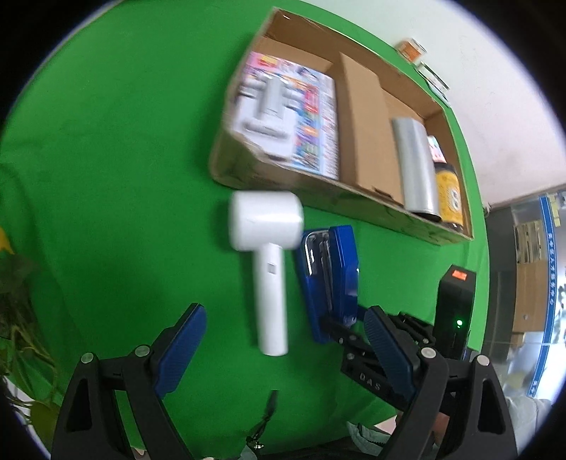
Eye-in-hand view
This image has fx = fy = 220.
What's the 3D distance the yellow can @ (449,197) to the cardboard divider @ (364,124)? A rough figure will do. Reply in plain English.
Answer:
From the yellow can @ (449,197) to the cardboard divider @ (364,124) it is 7 in.
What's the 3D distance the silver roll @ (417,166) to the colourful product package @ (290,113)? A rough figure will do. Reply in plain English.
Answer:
From the silver roll @ (417,166) to the colourful product package @ (290,113) it is 7 in.
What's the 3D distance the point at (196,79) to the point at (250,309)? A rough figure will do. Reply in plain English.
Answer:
From the point at (196,79) to the point at (250,309) it is 12 in.
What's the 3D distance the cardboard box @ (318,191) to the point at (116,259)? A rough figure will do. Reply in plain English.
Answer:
From the cardboard box @ (318,191) to the point at (116,259) it is 8 in.
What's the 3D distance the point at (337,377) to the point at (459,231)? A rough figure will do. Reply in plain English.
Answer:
From the point at (337,377) to the point at (459,231) it is 11 in.
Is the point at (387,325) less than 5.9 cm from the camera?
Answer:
no
